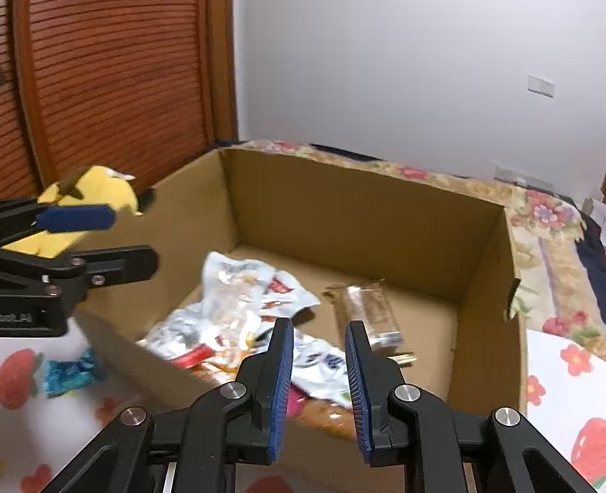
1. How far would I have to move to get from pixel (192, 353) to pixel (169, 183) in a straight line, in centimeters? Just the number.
15.8
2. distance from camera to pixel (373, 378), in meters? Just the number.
0.081
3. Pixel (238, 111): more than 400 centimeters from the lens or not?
No
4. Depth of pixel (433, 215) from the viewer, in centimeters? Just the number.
28.8
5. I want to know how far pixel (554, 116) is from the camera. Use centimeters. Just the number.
139.3
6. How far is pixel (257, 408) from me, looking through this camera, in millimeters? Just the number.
73
